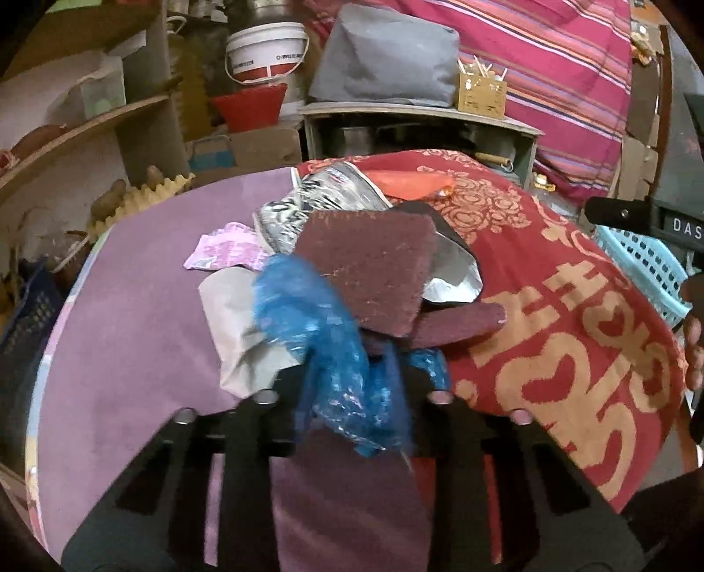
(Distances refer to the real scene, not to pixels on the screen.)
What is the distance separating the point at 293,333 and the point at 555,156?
58.74 inches

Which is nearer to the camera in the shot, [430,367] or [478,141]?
[430,367]

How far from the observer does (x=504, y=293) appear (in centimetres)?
20.0

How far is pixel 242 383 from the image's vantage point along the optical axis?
0.133 meters

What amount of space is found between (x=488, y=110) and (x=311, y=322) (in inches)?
33.70

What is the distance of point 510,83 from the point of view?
30.12 inches

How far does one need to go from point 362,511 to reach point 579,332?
0.671 ft

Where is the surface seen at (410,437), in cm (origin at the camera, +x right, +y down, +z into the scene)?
(1.6, 4.3, 6.5)

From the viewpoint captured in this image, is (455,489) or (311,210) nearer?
(455,489)

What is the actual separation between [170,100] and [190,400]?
0.757m

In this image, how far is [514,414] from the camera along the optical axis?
0.212 feet

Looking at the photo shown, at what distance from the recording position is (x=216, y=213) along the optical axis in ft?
1.033

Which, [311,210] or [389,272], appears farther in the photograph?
[311,210]

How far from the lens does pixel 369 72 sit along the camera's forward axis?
0.668 meters

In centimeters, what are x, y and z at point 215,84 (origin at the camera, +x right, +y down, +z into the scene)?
(-51.1, -73.4, 72.3)

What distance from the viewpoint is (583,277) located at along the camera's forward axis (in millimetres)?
207

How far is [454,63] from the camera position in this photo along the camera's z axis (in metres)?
0.594

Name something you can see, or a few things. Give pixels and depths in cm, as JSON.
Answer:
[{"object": "orange wrapper", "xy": [409, 183], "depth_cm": 32.7}, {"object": "pink wrapper", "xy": [225, 253], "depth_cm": 22.8}, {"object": "silver wrapper", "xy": [317, 203], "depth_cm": 23.6}, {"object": "red patterned cloth", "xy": [550, 335], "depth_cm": 16.4}, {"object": "crumpled blue plastic bag", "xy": [308, 317], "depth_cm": 11.0}]
